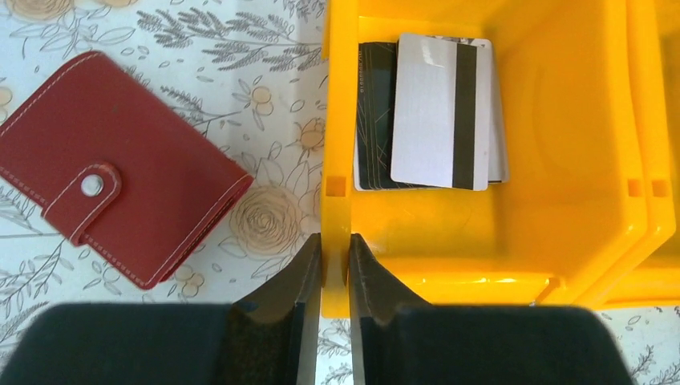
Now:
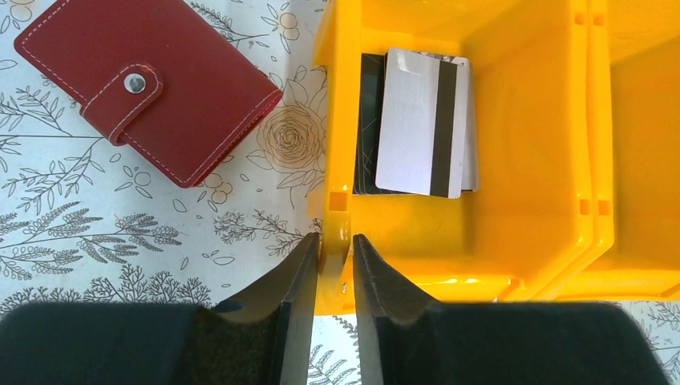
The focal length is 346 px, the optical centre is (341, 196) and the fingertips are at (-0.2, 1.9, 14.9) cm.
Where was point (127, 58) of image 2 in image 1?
[85, 159]
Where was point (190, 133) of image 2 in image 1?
[152, 231]
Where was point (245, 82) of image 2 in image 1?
[211, 170]
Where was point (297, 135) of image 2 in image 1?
[272, 218]
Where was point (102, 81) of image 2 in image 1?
[61, 184]
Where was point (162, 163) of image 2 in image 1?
[123, 264]
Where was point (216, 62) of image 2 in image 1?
[180, 153]
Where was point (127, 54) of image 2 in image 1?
[85, 155]
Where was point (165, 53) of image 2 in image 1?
[124, 150]
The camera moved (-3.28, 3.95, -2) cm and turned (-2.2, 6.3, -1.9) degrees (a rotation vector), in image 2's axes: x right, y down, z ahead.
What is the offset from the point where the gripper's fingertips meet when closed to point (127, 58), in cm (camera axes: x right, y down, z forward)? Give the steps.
Same point in image 1: (85, 159)
Lens distortion: small
Without the rotation = (85, 159) rotated by (2.2, -6.3, 1.9) degrees = (21, 131)
Parallax in x = 21 - 127 = -106 px
Pixels from centre = 21 - 341 = -320 px
Depth = (focal length * move right - pixels from centre * move ahead) / parallax = (346 * (-3.28) - (-320) * (-2)) / (-106) = (-1134.88 - 640) / (-106) = -1774.88 / (-106) = 16.7 cm
Right of the camera: about -10.5 cm
Down from the camera: about -6.8 cm
Offset = (right, down, depth) - fingertips = (-10.5, -6.8, 16.7) - (-0.2, 1.9, 14.9) = (-10.3, -8.7, 1.8) cm
Would closing now pinch that exact spot? no
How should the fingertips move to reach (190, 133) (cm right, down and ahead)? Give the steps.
Same point in image 1: (152, 231)
Lens distortion: small
Without the rotation = (152, 231) rotated by (2.2, -6.3, 1.9) degrees = (99, 212)
Parallax in x = 99 - 190 = -91 px
Pixels from centre = 99 - 341 = -242 px
Depth = (focal length * move right - pixels from centre * move ahead) / parallax = (346 * (-3.28) - (-242) * (-2)) / (-91) = (-1134.88 - 484) / (-91) = -1618.88 / (-91) = 17.8 cm
Right of the camera = (x - centre x) * depth / focal length = (190 - 341) * 17.8 / 346 = -7.8 cm
Down from the camera = (y - centre y) * depth / focal length = (133 - 196) * 17.8 / 346 = -3.2 cm
Offset = (right, down, depth) - fingertips = (-7.8, -3.2, 17.8) - (-0.2, 1.9, 14.9) = (-7.6, -5.1, 2.9) cm
Would closing now pinch that exact spot? no
